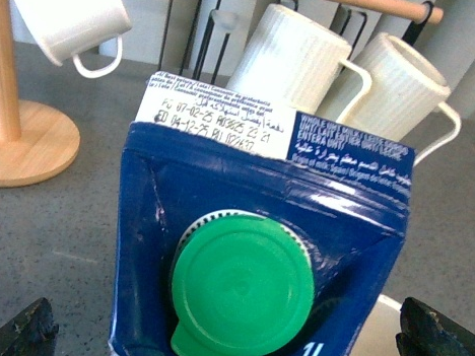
lateral move to align with the small white cup at 290,63 (inches; count right as positive): 2.9
fingertip distance (the wooden mug tree at 6,141) (inches): 12.9
gripper advance to level with the small white cup at 290,63 (inches): 10.0
TCP vertical move in camera frame for the small white cup at 290,63: up
